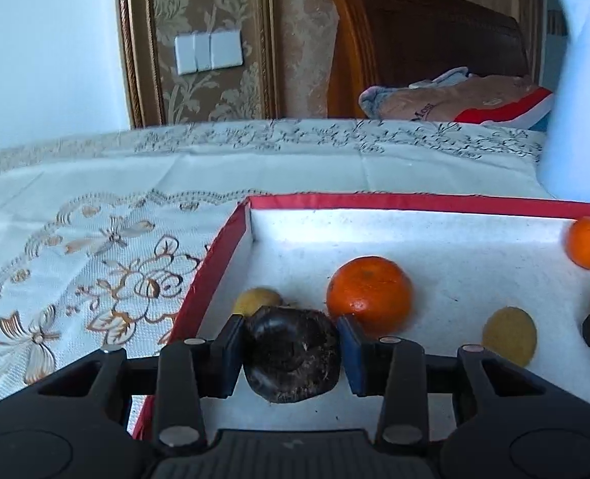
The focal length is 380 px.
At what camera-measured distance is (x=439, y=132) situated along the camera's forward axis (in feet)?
1.62

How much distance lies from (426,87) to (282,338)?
1.20m

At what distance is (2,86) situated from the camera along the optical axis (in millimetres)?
609

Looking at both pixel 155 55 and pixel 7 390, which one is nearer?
pixel 7 390

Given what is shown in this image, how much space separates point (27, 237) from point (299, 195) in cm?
24.3

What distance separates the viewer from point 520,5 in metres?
1.90

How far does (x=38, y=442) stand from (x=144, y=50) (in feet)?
2.76

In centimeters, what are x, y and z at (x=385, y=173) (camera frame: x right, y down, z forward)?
(8.9, -6.4, 36.4)

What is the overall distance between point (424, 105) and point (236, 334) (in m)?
0.98

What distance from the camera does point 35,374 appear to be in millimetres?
159

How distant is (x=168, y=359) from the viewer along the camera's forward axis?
8.9cm

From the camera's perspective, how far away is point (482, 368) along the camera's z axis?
3.19 inches

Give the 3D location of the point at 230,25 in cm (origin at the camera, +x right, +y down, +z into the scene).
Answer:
(-15.6, -52.3, 81.7)

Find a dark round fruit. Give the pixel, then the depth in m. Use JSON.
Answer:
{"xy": [292, 362], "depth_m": 0.132}

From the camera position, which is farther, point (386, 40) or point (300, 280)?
point (386, 40)

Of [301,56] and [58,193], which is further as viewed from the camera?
[301,56]

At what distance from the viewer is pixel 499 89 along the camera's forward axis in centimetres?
124.6

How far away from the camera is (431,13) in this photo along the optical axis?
1226 mm
